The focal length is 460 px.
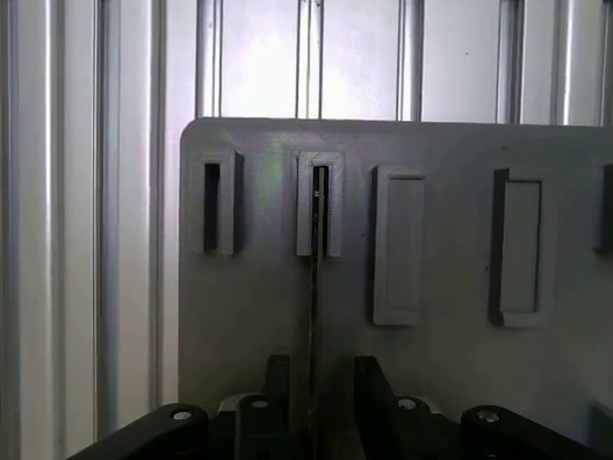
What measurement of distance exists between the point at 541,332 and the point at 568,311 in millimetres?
13

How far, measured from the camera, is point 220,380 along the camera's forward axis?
0.175 meters

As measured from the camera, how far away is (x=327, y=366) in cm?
17.6

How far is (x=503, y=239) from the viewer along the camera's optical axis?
171 millimetres

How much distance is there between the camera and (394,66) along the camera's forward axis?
0.181 metres

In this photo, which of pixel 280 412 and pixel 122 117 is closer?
pixel 280 412

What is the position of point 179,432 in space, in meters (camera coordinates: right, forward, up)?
(-0.026, 0.093, -0.042)

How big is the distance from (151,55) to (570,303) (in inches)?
7.47

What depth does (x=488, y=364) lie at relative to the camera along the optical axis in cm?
17.9

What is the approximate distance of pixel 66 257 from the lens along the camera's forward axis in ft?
0.585

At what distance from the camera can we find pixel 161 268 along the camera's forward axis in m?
0.180

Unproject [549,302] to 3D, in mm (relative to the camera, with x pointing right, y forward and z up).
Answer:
(90, 171, -27)

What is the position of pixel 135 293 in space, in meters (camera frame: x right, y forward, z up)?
(-0.069, 0.180, -0.025)

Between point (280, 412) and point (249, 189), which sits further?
point (249, 189)

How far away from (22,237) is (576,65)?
23.1 cm

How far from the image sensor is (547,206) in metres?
0.169

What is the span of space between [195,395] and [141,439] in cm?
9.0

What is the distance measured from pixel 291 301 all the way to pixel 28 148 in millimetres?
121

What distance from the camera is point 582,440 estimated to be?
181 mm

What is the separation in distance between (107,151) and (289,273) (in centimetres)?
8.8

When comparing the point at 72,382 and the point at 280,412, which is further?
the point at 72,382
